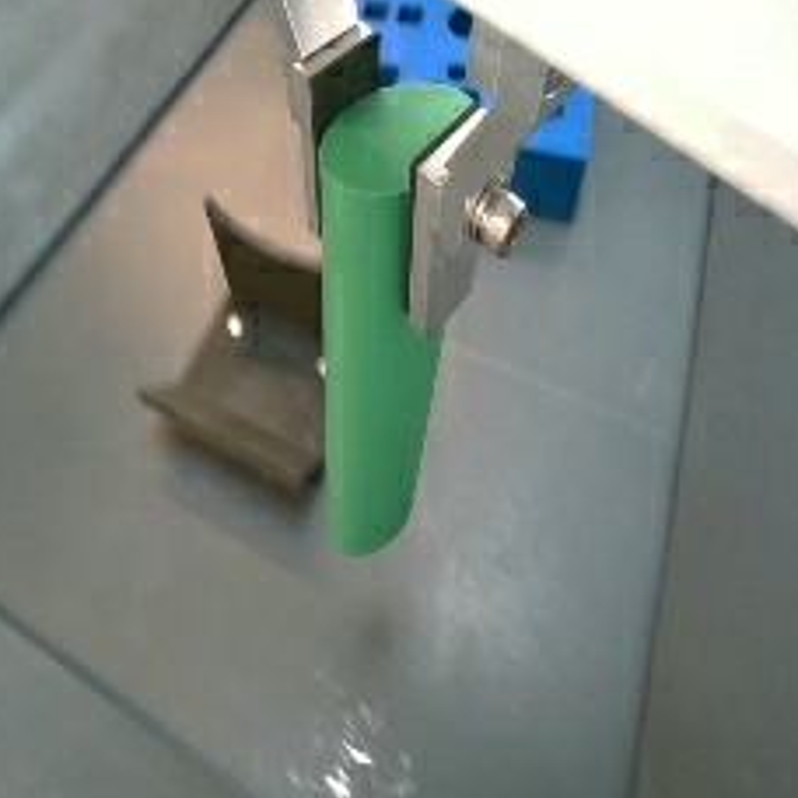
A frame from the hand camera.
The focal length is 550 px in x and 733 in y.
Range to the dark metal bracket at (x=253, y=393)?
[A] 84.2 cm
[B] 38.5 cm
B
